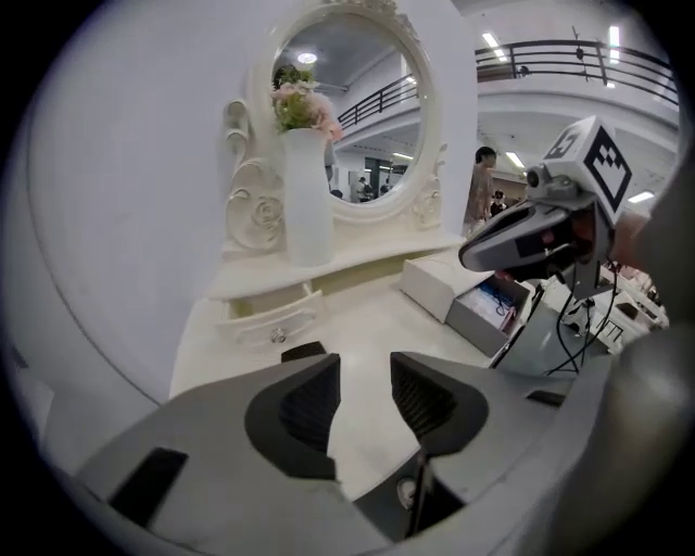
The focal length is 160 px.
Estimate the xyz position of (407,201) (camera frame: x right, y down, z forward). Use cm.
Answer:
(15.9, -22.2, 46.4)

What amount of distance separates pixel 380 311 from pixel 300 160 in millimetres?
317

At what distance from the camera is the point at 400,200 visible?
0.452 metres

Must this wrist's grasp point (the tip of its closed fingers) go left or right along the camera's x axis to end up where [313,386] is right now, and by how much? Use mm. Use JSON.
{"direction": "left", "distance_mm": 29}

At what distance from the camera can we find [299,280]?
0.913 ft

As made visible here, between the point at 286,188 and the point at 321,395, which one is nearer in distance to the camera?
the point at 321,395

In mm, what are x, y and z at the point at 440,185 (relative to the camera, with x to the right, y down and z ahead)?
(303, -320, 508)

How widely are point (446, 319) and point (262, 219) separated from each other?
0.422 meters

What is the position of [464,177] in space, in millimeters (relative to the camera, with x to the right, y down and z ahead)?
(491, -438, 598)

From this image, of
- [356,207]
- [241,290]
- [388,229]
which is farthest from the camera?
[388,229]

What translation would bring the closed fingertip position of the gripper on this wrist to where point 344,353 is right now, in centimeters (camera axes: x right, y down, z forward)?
(-2.5, 7.5, 13.8)

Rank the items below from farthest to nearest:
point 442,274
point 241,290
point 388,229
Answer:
point 388,229 → point 442,274 → point 241,290

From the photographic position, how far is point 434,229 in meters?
0.585

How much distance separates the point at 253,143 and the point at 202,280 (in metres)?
0.329

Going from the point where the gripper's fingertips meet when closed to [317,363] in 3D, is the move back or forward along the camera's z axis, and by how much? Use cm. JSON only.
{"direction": "back", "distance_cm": 2.4}

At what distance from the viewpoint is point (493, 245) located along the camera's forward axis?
0.116 metres

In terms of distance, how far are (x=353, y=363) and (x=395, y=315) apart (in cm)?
13.6

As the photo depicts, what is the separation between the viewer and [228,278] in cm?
26.3

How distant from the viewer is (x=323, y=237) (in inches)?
11.89

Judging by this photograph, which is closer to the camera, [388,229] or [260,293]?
[260,293]

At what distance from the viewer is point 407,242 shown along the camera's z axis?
17.80 inches

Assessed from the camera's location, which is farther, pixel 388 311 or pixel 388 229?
pixel 388 229

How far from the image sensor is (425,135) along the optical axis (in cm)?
40.5

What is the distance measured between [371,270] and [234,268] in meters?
0.352

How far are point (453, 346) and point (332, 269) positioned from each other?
266 millimetres

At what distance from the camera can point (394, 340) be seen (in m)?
0.272

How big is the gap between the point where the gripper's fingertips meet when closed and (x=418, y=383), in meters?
0.048
